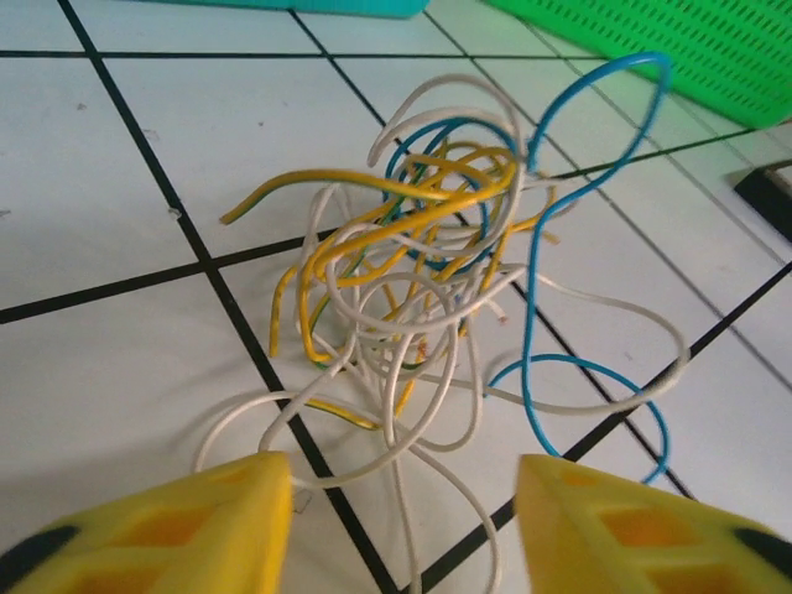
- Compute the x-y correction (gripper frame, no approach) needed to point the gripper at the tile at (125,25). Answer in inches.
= left by 4.2, up by 3.3
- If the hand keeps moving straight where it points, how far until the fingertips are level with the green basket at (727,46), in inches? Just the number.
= 12.7
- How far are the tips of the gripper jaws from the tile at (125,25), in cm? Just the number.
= 20.1
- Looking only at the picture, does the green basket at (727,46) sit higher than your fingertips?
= yes
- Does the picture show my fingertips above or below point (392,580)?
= above
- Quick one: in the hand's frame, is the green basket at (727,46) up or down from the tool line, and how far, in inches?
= up by 3.2
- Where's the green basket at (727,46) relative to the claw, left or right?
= right
